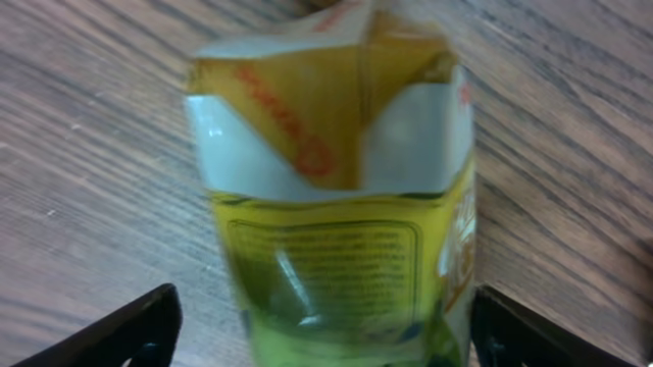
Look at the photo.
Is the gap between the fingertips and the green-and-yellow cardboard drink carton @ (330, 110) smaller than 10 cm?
Yes

